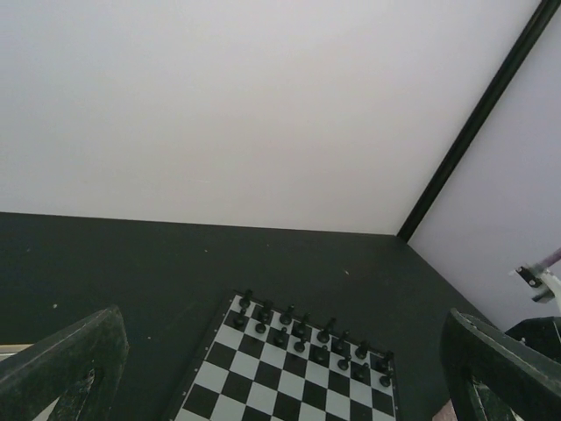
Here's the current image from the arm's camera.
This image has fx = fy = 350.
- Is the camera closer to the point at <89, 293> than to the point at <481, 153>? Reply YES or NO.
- YES
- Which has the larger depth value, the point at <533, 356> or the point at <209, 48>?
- the point at <209, 48>
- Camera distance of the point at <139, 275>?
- approximately 510 millimetres
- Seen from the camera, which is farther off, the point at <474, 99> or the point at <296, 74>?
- the point at <474, 99>
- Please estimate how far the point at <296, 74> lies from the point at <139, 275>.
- approximately 429 millimetres
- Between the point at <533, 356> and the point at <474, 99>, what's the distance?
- approximately 939 millimetres
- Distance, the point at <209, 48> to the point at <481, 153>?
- approximately 712 millimetres
